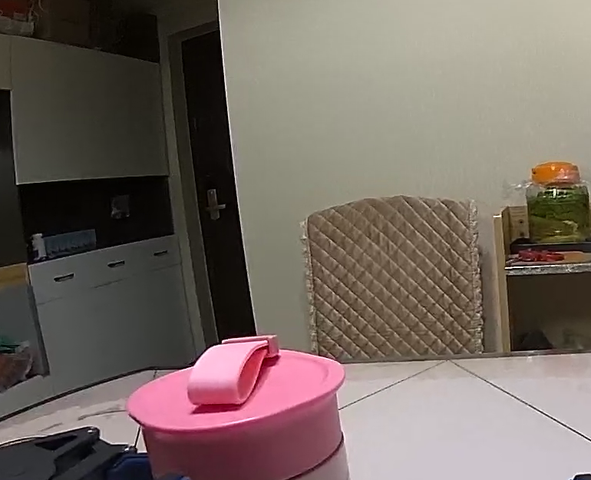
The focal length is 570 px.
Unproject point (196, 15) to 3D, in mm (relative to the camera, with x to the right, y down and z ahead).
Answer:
(-611, -1346, 3217)

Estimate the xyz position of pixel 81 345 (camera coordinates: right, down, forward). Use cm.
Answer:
(-101.9, 45.9, 255.3)

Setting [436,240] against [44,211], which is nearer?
[436,240]

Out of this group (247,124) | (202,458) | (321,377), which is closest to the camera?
(202,458)

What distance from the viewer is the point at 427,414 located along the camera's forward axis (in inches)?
20.39

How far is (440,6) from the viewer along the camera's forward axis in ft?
4.558

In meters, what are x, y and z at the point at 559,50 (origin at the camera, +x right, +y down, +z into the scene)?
(0.629, -0.500, 1.275)

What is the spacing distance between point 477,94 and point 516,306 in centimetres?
53.9

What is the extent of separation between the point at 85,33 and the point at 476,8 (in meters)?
2.141

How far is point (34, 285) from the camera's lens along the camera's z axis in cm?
234.3

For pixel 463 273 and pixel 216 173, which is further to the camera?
pixel 216 173

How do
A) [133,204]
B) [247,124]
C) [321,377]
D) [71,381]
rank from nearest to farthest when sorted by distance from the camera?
[321,377]
[247,124]
[71,381]
[133,204]

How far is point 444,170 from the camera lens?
1413 mm

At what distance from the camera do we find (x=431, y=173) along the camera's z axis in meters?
1.428

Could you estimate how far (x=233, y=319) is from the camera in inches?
134.41

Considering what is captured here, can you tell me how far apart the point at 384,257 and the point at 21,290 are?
173.6 cm

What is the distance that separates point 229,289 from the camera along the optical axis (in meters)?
3.410

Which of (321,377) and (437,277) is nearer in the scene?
(321,377)

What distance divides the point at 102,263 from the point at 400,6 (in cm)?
195.9

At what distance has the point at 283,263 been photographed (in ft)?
5.342

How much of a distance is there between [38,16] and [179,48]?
3.494 ft

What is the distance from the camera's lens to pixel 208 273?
3455 mm

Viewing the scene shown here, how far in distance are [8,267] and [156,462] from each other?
248.2 centimetres
